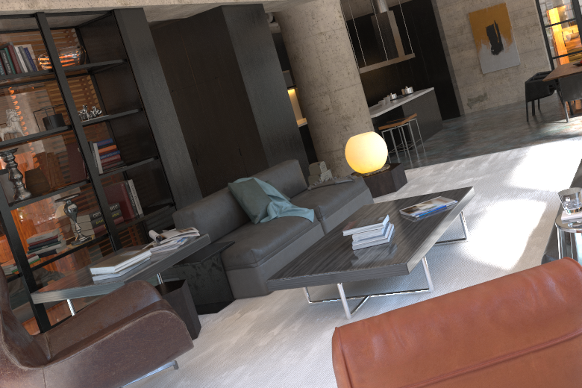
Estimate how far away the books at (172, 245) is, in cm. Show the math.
Edge pixels: (151, 252), (195, 236)
True span: about 30.8 cm
Span in pixels = sqrt((195 - 151)^2 + (252 - 236)^2) = 47 px
Focal length: about 660 px
Distance = focal length * true span / span in pixels = 660 * 30.8 / 47 = 432.5 cm
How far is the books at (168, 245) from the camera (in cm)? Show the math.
Edge pixels: (151, 252), (191, 237)
True span: about 28.5 cm
Span in pixels = sqrt((191 - 151)^2 + (252 - 237)^2) = 43 px
Distance = focal length * true span / span in pixels = 660 * 28.5 / 43 = 437.4 cm
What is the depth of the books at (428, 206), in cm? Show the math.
Edge pixels: (402, 215), (452, 199)
True span: about 35.8 cm
Span in pixels = sqrt((452 - 402)^2 + (215 - 199)^2) = 52 px
Distance = focal length * true span / span in pixels = 660 * 35.8 / 52 = 454.4 cm
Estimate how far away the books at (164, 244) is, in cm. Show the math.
Edge pixels: (146, 245), (187, 241)
True span: about 27.4 cm
Span in pixels = sqrt((187 - 146)^2 + (245 - 241)^2) = 41 px
Distance = focal length * true span / span in pixels = 660 * 27.4 / 41 = 441.1 cm
